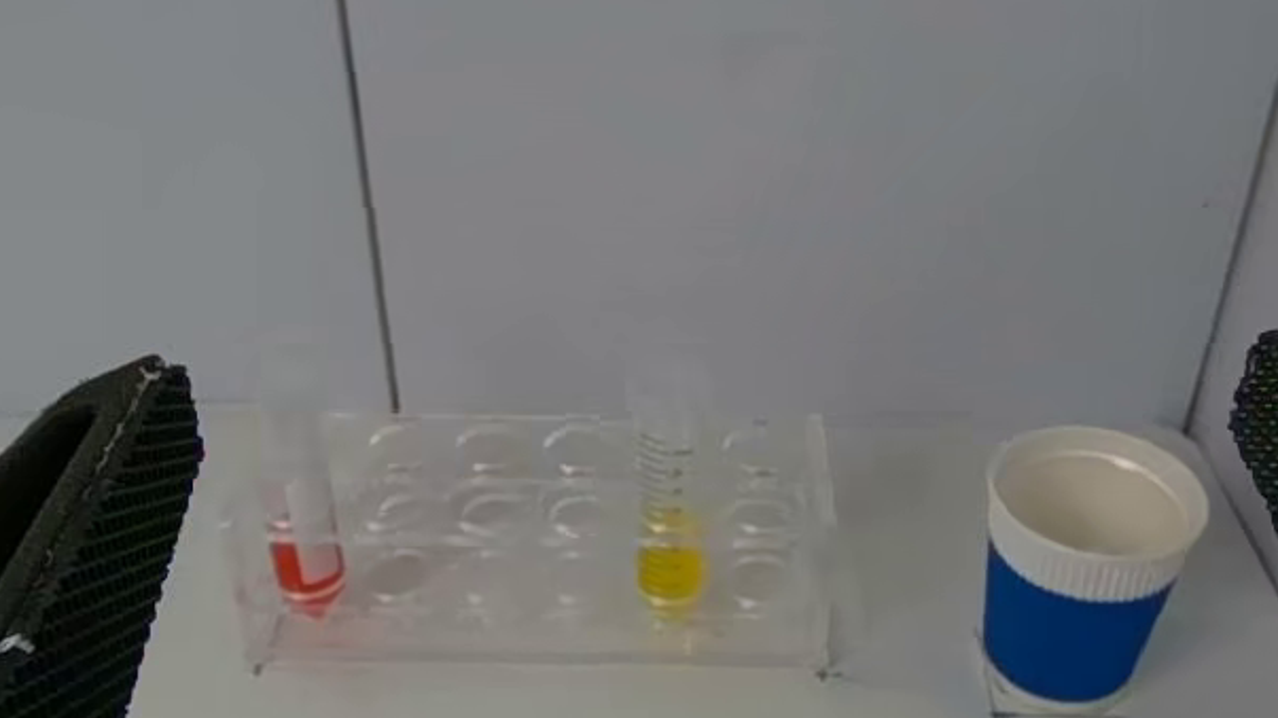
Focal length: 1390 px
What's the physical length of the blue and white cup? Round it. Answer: I'd guess 4 inches.
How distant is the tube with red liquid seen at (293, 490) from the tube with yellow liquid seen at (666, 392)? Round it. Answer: Estimated: 8 inches.
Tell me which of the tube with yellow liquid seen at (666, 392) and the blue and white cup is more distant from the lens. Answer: The tube with yellow liquid sits farther back.
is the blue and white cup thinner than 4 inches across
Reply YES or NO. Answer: YES.
